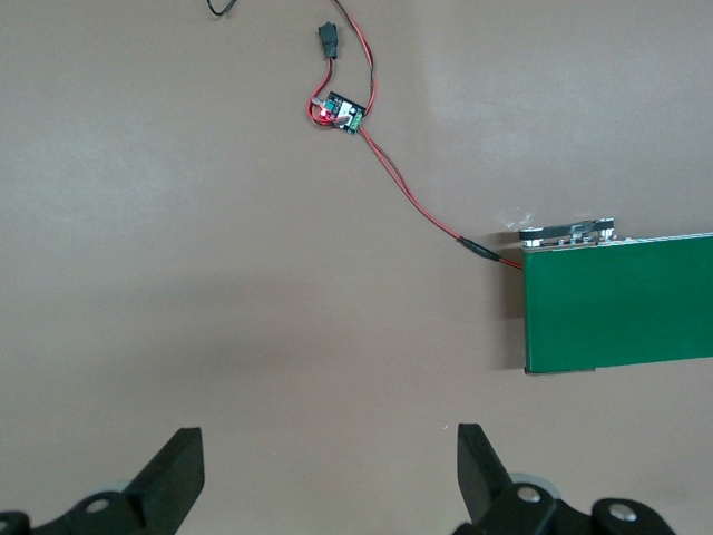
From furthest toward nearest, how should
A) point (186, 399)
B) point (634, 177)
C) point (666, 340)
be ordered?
point (186, 399)
point (634, 177)
point (666, 340)

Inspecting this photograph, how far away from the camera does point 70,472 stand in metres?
0.632

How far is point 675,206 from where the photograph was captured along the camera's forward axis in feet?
1.807

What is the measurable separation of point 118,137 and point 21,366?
1.158ft

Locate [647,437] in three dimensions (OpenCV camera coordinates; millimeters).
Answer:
(409, 235, 608)

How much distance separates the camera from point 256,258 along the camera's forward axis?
0.572 m

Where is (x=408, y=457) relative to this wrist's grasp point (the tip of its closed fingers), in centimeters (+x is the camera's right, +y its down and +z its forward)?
(8.0, 20.4, 45.5)

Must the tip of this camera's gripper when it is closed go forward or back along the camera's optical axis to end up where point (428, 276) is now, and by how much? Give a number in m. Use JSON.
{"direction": "forward", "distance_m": 0.408}

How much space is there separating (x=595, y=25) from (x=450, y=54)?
176 millimetres

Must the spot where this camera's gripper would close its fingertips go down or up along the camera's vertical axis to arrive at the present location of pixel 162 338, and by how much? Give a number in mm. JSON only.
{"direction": "down", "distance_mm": 29}

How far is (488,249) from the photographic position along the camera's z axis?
56.4cm

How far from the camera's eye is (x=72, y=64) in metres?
0.531

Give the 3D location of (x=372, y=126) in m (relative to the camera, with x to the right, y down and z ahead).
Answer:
(0.016, -0.183, 0.540)

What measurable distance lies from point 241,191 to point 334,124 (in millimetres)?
147

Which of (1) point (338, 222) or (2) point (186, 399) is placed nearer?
(1) point (338, 222)

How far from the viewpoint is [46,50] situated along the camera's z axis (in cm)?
52.9

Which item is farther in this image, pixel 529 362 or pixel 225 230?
pixel 225 230

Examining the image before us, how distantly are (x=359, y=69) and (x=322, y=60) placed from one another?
4.6cm

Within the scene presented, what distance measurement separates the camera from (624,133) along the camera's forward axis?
53.6cm

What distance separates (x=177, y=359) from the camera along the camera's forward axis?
0.599 meters

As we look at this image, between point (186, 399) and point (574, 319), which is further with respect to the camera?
point (186, 399)

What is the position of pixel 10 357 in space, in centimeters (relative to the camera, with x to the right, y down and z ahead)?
(-49.1, 11.9, 60.2)

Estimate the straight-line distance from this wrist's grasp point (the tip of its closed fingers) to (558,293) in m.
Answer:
0.419

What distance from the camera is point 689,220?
55.4 centimetres

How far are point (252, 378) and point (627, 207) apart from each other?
549mm

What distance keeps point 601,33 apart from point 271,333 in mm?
560

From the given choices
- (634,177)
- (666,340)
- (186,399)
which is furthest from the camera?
(186,399)
